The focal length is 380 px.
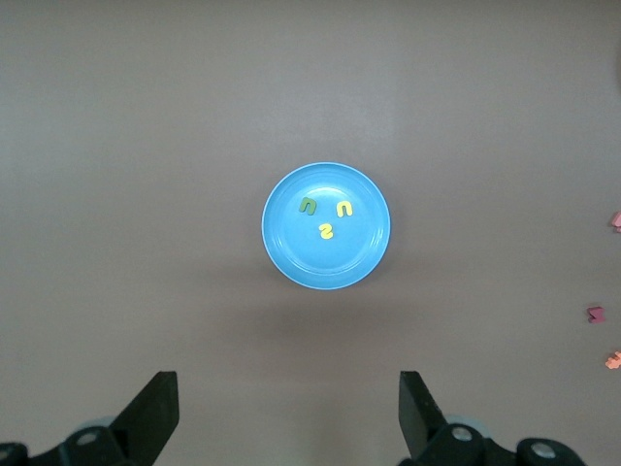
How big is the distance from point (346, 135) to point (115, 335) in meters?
0.51

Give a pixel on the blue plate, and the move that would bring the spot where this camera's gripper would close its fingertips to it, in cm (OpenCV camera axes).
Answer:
(291, 263), offset (-2.5, -2.0, 43.5)

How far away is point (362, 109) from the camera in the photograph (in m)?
0.57

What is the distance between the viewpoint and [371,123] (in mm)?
578

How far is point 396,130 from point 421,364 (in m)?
0.39

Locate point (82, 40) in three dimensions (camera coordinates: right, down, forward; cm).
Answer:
(-35.5, -30.3, 57.4)

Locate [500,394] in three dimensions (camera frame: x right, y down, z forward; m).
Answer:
(0.318, 0.268, 0.635)

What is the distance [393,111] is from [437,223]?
0.19m

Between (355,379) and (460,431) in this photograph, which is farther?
(355,379)

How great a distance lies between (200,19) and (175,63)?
7.5 centimetres

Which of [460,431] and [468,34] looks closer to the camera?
[460,431]

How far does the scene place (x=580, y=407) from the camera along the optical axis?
63.3 cm

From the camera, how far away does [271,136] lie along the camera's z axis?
0.59 meters

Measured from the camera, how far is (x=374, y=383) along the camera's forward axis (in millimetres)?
640

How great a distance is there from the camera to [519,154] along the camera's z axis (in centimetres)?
57.7

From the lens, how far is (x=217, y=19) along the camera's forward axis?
0.56 meters

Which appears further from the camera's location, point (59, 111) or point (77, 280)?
point (77, 280)

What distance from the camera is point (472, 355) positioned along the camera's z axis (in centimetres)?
62.6
